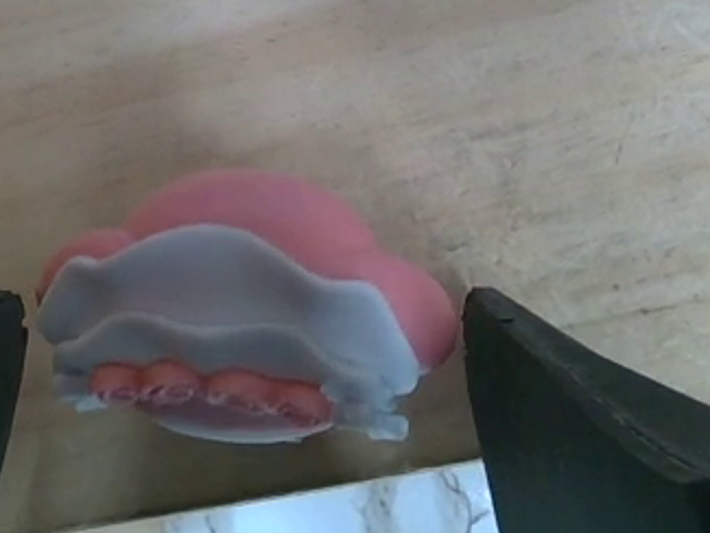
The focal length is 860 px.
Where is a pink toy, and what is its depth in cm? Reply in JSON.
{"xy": [247, 313], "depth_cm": 10.2}
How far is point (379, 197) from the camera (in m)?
0.165
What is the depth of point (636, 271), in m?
0.153
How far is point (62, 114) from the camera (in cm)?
18.1
